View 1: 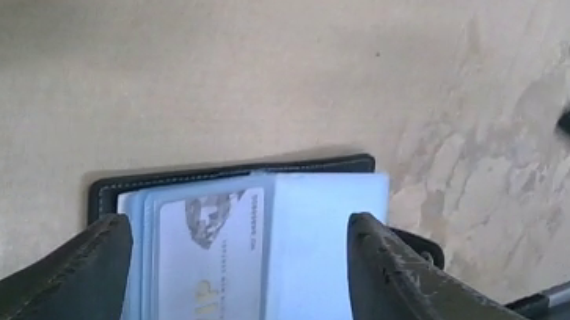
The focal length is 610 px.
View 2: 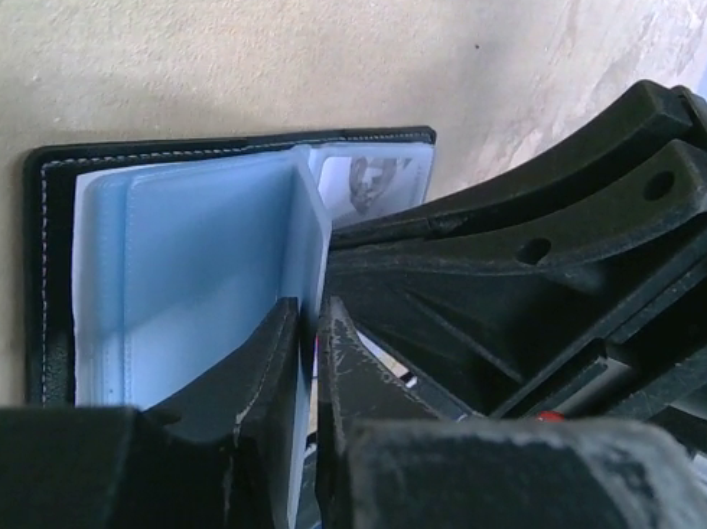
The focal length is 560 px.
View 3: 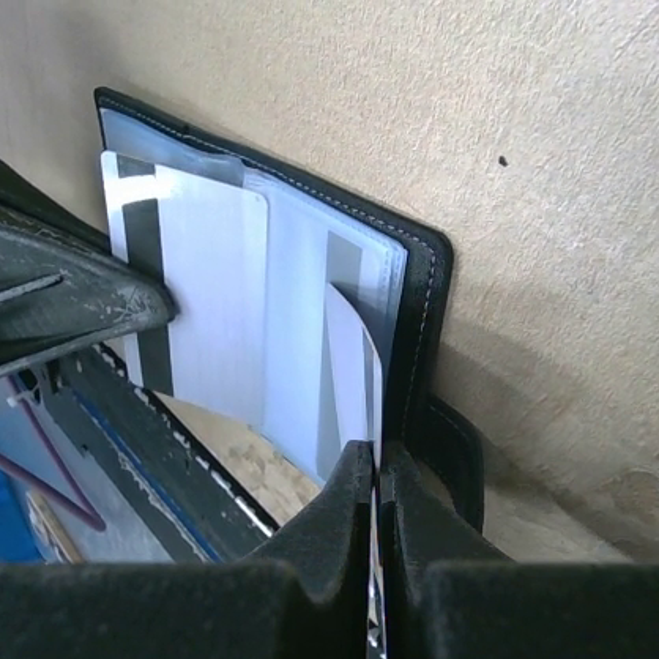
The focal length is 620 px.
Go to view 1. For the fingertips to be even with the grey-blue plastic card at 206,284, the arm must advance 4.0 cm.
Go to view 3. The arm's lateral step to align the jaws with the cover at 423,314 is 1.1 cm to the right.
